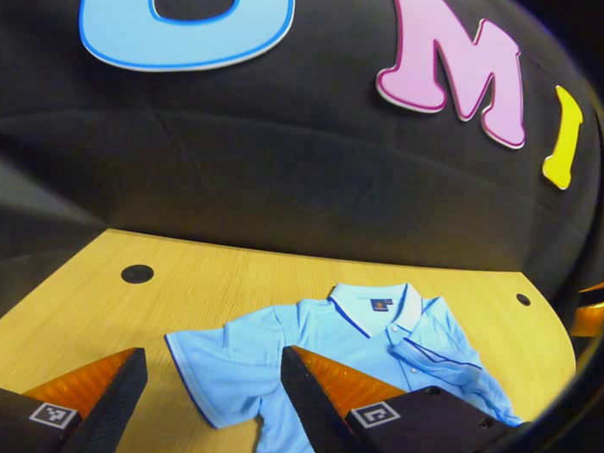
Compare the spot at 326,268 with the spot at 159,140: which one is closer to the camera? Tell me briefly.
Answer: The spot at 159,140, by the look of it.
the depth at the spot at 196,210? Tell me briefly.
Answer: The depth is 42.3 cm.
Determine whether the spot at 18,222 is positioned farther from the camera than the spot at 70,76. Return a boolean.
Answer: true
If you stretched a string from the spot at 384,115 straight to the spot at 169,316, how long would it be? Tell me briefly.
Answer: They're about 42.9 cm apart.
